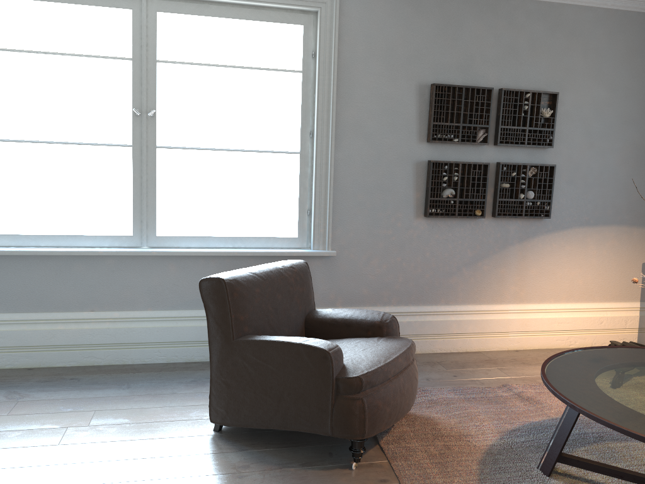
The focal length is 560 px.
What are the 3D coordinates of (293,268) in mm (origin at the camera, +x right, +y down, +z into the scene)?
(-166, 169, 3173)

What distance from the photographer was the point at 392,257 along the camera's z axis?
412cm

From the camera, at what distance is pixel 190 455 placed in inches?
100

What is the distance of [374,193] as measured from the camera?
159 inches

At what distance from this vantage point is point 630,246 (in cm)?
455

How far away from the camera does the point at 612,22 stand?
14.1 feet

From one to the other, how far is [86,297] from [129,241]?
0.46 metres

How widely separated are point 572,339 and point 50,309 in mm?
3885

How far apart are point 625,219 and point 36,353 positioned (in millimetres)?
4478

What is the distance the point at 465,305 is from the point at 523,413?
127 cm

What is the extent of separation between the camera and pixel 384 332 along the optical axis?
2987 millimetres

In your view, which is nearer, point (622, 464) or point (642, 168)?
point (622, 464)

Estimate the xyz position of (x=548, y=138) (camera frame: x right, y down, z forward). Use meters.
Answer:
(1.71, -0.75, 4.22)

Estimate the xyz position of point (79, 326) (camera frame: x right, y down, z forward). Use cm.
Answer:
(-160, 58, 368)

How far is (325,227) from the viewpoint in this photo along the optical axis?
397 cm

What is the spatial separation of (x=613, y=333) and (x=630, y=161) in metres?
1.39

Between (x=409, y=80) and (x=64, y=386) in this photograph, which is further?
(x=409, y=80)

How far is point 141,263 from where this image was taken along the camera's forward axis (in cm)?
375

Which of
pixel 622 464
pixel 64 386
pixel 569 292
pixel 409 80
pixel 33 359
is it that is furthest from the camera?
pixel 569 292

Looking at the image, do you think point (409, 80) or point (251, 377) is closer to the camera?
point (251, 377)

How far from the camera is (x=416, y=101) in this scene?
4034mm

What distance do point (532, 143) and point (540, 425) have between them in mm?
2216

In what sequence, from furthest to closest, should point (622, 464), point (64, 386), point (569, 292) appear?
point (569, 292), point (64, 386), point (622, 464)
